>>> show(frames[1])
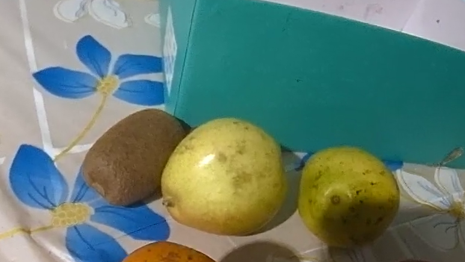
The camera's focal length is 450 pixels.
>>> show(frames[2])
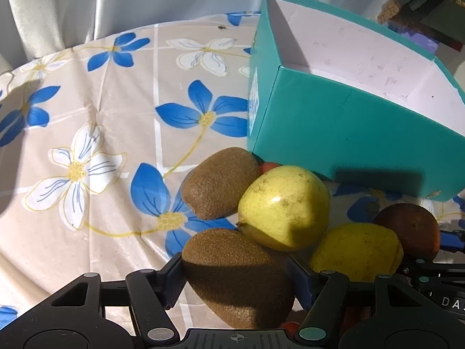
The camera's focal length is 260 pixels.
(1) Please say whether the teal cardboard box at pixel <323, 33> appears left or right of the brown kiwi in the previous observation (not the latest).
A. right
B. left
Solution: A
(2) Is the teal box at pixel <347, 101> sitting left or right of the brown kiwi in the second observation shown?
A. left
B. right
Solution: B
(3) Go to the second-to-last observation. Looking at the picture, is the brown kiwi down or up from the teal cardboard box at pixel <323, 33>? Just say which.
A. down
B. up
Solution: A
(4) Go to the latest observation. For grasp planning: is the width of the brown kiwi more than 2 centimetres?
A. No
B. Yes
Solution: B
